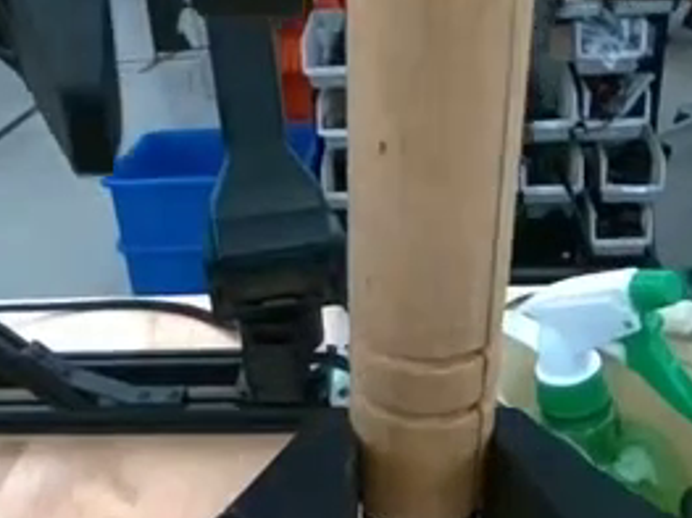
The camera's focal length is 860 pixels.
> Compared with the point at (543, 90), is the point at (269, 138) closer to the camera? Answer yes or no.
yes
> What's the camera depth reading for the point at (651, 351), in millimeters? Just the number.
331
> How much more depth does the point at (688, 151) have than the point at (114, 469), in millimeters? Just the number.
2768
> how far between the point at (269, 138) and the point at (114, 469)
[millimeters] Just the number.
233
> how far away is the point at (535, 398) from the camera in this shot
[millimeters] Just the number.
372
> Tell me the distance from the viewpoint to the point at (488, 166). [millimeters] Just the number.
82
